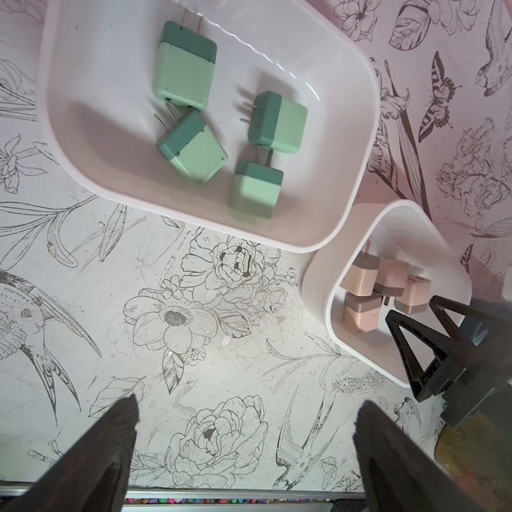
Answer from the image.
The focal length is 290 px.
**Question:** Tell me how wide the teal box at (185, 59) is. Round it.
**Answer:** ~4 centimeters

